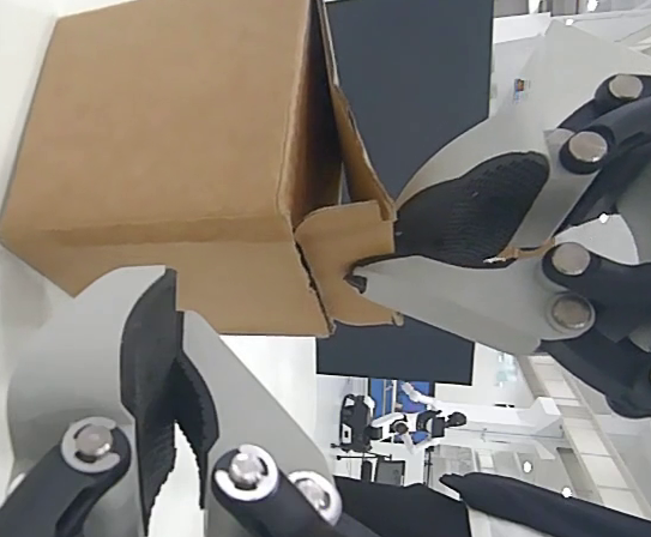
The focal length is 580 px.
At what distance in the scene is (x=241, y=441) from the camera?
0.09 meters

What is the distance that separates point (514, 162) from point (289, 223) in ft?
0.20

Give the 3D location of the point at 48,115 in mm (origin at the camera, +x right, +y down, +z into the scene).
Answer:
(-82, -47, 163)

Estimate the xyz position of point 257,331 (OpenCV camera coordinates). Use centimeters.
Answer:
(-2.3, 2.2, 19.9)

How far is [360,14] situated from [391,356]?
653 millimetres

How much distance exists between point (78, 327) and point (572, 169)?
131 mm

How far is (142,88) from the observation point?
162mm

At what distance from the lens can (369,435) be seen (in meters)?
6.67

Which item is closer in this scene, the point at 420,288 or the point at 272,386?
the point at 420,288

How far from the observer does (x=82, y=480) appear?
7.4cm

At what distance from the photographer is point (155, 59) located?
0.17 metres

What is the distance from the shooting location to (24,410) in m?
0.08

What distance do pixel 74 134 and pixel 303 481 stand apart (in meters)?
0.12

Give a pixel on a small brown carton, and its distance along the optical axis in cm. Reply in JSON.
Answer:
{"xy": [167, 146], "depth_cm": 15.2}

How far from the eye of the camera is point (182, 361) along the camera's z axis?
0.349 feet

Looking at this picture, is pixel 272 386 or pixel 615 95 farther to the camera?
pixel 272 386

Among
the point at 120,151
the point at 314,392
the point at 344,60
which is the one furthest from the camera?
the point at 344,60

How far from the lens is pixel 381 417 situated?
277.45 inches
